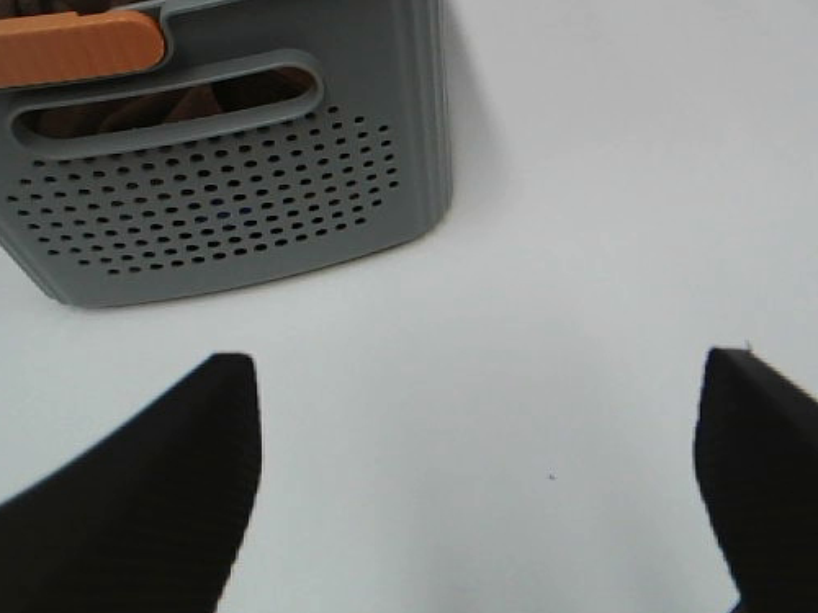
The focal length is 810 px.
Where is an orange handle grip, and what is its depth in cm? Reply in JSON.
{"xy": [48, 48], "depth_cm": 28.3}
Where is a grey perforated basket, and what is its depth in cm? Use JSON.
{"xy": [328, 175], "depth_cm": 38.7}
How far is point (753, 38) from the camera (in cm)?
56.6
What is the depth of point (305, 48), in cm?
32.2
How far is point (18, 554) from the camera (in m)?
0.07
